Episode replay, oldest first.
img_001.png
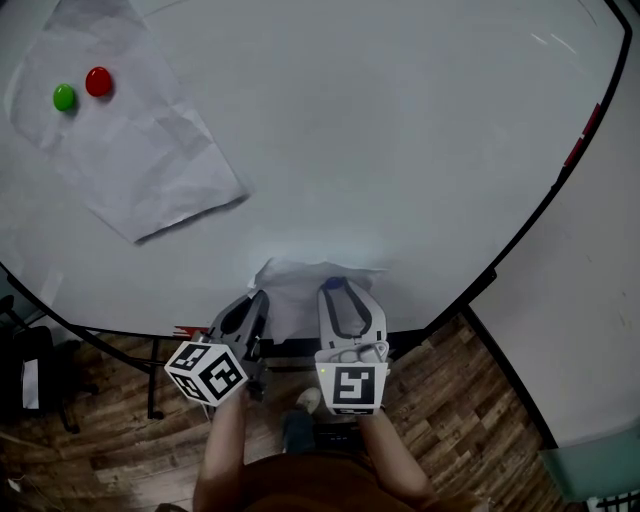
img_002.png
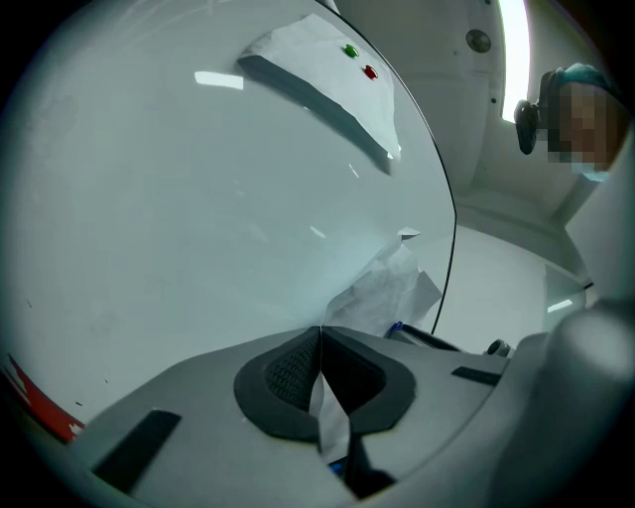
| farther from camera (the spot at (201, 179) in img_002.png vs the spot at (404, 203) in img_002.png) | the spot at (404, 203) in img_002.png |
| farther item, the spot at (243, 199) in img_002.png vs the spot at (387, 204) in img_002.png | the spot at (387, 204) in img_002.png |
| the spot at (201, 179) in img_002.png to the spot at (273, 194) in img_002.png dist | 4.3cm |
